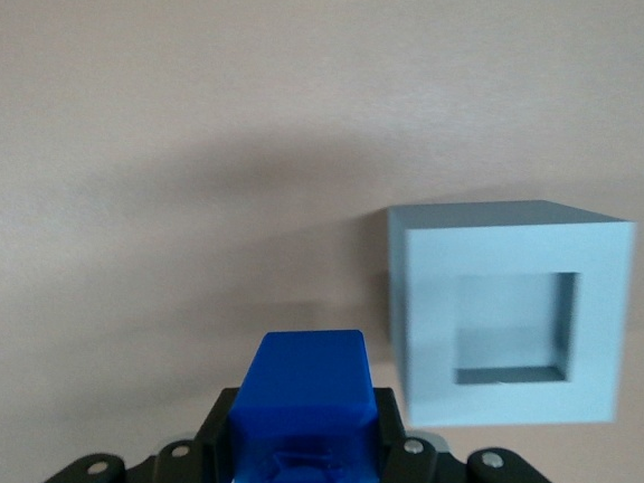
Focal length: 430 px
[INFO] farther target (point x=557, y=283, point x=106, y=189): Point x=106, y=189
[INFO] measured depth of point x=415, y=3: 231 mm
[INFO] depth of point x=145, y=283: 269 mm
